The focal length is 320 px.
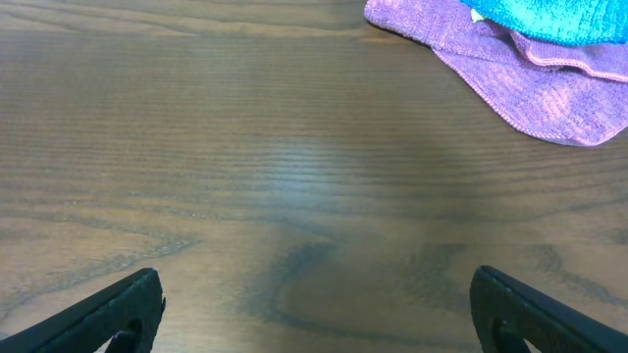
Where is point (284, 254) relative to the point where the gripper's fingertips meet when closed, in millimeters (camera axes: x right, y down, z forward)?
(-15, 11, 89)

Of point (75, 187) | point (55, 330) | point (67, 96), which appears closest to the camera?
point (55, 330)

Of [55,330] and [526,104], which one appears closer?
[55,330]

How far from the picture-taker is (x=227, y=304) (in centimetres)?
16.9

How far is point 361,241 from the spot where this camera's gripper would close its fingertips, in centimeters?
10.0

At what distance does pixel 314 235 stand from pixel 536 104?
0.20 meters

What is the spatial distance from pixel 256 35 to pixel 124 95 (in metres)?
0.12

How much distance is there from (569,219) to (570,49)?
13.7cm

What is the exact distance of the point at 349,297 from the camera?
174 millimetres

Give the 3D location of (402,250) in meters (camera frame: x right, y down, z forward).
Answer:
(0.054, 0.045, 0.188)

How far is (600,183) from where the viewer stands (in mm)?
216

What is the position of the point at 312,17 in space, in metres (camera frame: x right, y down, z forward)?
(0.001, -0.143, 0.286)

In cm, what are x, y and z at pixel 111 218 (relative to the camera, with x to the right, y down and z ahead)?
(-11.9, 2.6, 18.9)

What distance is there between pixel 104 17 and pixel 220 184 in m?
0.20

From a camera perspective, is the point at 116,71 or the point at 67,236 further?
the point at 116,71

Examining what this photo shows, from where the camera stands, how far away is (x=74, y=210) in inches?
7.48

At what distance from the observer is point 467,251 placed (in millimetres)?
189

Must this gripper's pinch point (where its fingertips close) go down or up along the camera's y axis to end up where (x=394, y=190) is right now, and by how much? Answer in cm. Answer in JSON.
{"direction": "up", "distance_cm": 2.5}

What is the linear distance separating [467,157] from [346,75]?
0.11 metres

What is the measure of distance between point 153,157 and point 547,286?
25.4cm

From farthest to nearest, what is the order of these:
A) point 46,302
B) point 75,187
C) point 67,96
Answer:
1. point 67,96
2. point 75,187
3. point 46,302

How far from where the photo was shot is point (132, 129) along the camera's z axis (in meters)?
0.22

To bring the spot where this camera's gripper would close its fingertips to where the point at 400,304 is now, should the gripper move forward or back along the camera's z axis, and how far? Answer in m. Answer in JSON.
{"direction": "forward", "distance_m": 0.079}

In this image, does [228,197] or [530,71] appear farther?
[530,71]

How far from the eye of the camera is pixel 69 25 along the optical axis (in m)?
0.27

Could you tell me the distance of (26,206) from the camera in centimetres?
19.0

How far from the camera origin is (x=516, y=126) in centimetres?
23.4
